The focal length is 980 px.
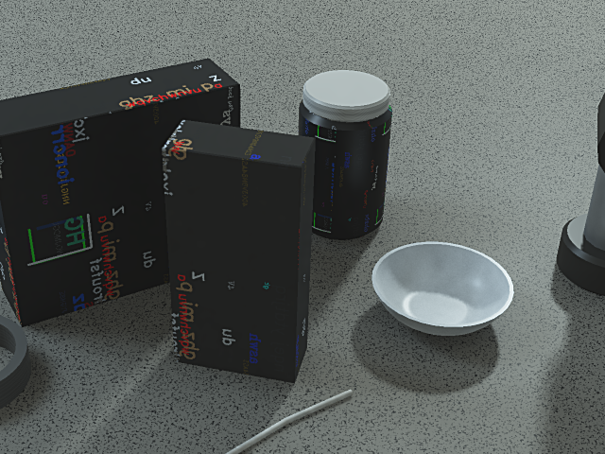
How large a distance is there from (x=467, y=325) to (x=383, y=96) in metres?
0.21

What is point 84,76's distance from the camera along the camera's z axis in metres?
1.15

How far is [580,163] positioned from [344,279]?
12.95 inches

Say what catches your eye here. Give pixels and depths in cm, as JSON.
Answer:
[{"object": "box", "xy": [239, 247], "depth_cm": 66.6}, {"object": "bowl", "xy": [441, 288], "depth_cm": 82.0}, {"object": "jar", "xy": [347, 150], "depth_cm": 82.4}]

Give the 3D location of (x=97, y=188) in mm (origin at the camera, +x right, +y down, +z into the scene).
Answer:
(-155, -29, 739)

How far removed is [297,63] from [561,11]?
0.42m

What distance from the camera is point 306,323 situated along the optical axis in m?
0.74

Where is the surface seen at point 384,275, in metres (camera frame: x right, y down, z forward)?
(0.067, 0.040, 0.804)

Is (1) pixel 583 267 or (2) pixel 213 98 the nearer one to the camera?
(2) pixel 213 98

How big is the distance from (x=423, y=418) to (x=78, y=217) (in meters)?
0.30

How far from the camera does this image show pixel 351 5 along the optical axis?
53.79 inches

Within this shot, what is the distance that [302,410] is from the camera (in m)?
0.69

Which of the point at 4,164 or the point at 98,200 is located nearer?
the point at 4,164

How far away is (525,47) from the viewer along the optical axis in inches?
49.56

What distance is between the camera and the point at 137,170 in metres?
0.75

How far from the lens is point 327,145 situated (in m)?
0.82

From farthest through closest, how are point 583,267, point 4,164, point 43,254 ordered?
point 583,267, point 43,254, point 4,164

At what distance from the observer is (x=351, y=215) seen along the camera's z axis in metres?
0.86
